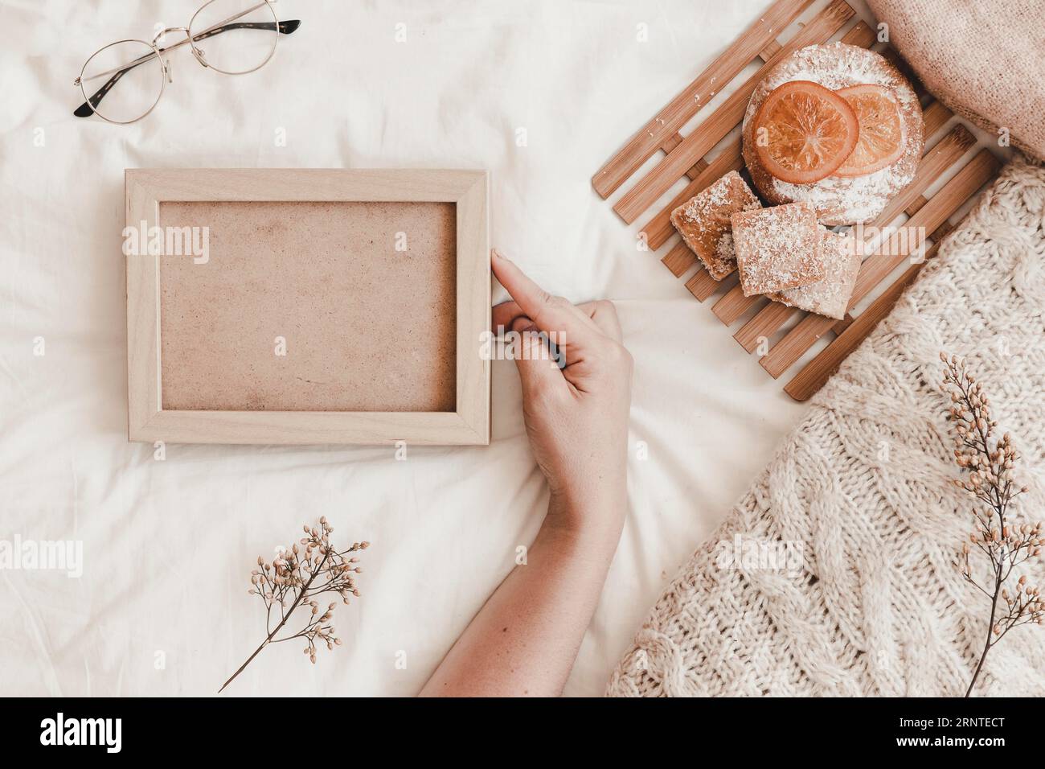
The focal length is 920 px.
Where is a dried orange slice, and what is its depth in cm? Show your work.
Position in the image: (804, 132)
Endpoints: (758, 155), (852, 108)
Span in pixels = √((852 - 758)² + (155 - 108)²) = 105 px
Actual span ≈ 6.1 cm
Depth = focal length × actual span / span in pixels = 920 × 6.1 / 105 = 53.4 cm
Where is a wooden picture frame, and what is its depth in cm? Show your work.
Position in the image: (331, 194)
Endpoints: (128, 303), (488, 306)
Span in pixels = √((488 - 128)² + (306 - 303)²) = 360 px
Actual span ≈ 21.0 cm
Depth = focal length × actual span / span in pixels = 920 × 21.0 / 360 = 53.7 cm
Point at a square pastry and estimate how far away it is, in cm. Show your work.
Position in the image: (714, 222)
Endpoints: (704, 266), (731, 170)
Span in pixels = √((731 - 704)² + (266 - 170)²) = 100 px
Actual span ≈ 6.0 cm
Depth = focal length × actual span / span in pixels = 920 × 6.0 / 100 = 55.2 cm
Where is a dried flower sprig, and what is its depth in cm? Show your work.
Position in the image: (304, 588)
Endpoints: (219, 692), (331, 528)
Span in pixels = √((331 - 219)² + (692 - 528)²) = 199 px
Actual span ≈ 12.3 cm
Depth = focal length × actual span / span in pixels = 920 × 12.3 / 199 = 56.9 cm
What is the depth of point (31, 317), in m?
0.58
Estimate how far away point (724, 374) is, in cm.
57.6
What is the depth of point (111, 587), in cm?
57.9
